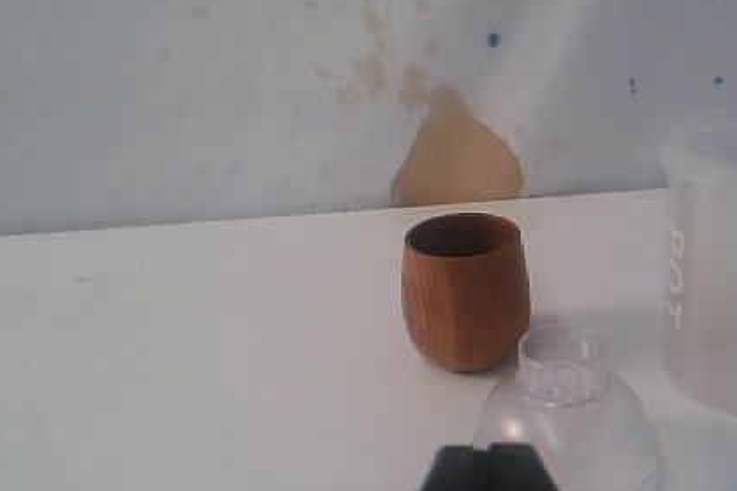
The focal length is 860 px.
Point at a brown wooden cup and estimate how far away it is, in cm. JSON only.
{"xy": [467, 308], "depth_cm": 47.3}
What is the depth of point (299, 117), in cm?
66.7
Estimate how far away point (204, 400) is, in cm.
47.8
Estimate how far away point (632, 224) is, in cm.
67.3
